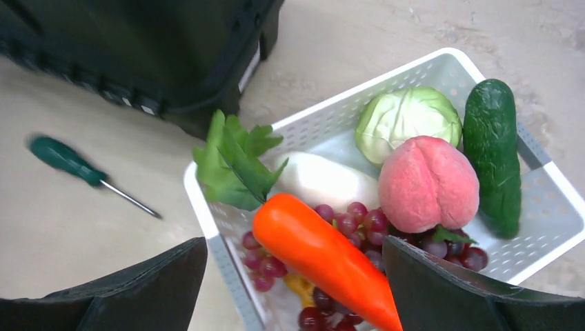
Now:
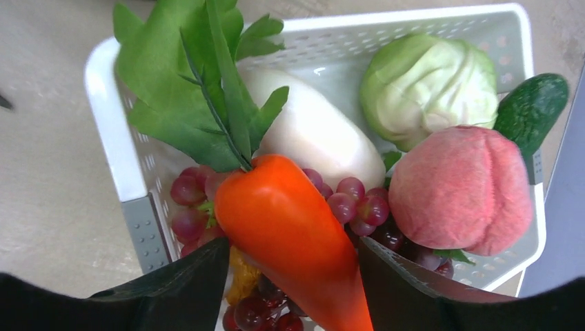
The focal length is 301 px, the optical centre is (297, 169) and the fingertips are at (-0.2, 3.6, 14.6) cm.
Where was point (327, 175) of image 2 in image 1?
[337, 205]
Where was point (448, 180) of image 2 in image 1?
[395, 176]
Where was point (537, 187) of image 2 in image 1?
[547, 166]
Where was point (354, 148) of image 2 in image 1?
[356, 183]
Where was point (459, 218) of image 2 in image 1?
[410, 199]
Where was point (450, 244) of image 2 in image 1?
[418, 221]
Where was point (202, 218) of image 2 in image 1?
[262, 254]
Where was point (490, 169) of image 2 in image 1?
[423, 160]
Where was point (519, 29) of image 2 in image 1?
[458, 61]
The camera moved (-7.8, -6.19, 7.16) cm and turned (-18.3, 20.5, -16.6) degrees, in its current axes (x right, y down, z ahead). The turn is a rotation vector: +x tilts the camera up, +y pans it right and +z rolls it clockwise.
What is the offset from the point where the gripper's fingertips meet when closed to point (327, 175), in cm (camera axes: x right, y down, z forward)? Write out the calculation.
Match in image 1: (337, 205)
Lens distortion: small
Without the rotation = (337, 205) rotated by (18.3, -20.5, 16.6) degrees = (230, 102)
Parallax in x = 230 - 327 = -97 px
Pixels from centre = 230 - 297 = -67 px
Depth = (focal length × move right - pixels from centre × move ahead) / parallax = (301 × (-7.8) - (-67) × 7.16) / (-97) = (-2347.8 - (-479.72)) / (-97) = -1868.08 / (-97) = 19.3 cm
Right of the camera = (x - centre x) × depth / focal length = (327 - 297) × 19.3 / 301 = 1.9 cm
Down from the camera = (y - centre y) × depth / focal length = (175 - 169) × 19.3 / 301 = 0.4 cm
Offset = (right, down, depth) - fingertips = (1.9, 0.4, 19.3) - (-0.2, 3.6, 14.6) = (2.1, -3.2, 4.7) cm
Between the fingers? no
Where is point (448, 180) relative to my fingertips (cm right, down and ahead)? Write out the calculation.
Match in image 1: (395, 176)
Lens distortion: small
Without the rotation = (395, 176) rotated by (18.3, -20.5, 16.6) degrees = (294, 92)
Parallax in x = 294 - 448 = -154 px
Pixels from centre = 294 - 297 = -3 px
Depth = (focal length × move right - pixels from centre × move ahead) / parallax = (301 × (-7.8) - (-3) × 7.16) / (-154) = (-2347.8 - (-21.48)) / (-154) = -2326.32 / (-154) = 15.1 cm
Right of the camera = (x - centre x) × depth / focal length = (448 - 297) × 15.1 / 301 = 7.6 cm
Down from the camera = (y - centre y) × depth / focal length = (180 - 169) × 15.1 / 301 = 0.6 cm
Offset = (right, down, depth) - fingertips = (7.6, 0.6, 15.1) - (-0.2, 3.6, 14.6) = (7.8, -3.0, 0.5) cm
Between the fingers? no
